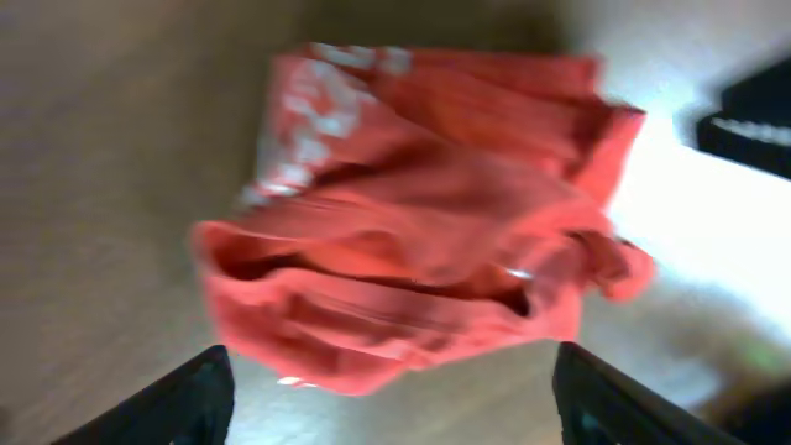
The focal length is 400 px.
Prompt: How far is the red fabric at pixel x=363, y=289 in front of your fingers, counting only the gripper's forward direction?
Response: ~10.8 cm.

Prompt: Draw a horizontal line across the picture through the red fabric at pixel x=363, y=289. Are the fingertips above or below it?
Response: Below.

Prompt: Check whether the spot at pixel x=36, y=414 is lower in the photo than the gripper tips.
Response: Yes.

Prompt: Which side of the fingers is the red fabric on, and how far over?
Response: 1.7 cm left.

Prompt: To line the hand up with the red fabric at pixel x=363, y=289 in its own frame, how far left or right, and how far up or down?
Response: 1.7 cm left; 5.6 cm down.

